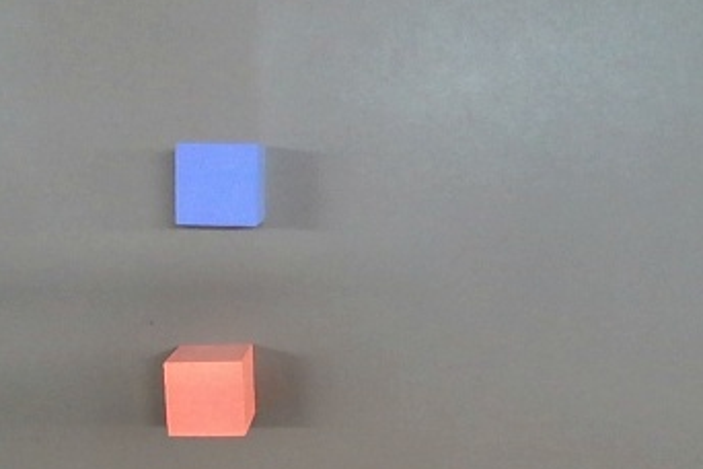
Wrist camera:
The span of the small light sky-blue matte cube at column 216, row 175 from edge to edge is 6.6 cm.
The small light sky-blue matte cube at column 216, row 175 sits 58.3 cm from the camera.
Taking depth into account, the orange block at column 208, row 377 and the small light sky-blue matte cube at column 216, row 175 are 15.4 cm apart.
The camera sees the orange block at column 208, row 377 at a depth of 61.6 cm.
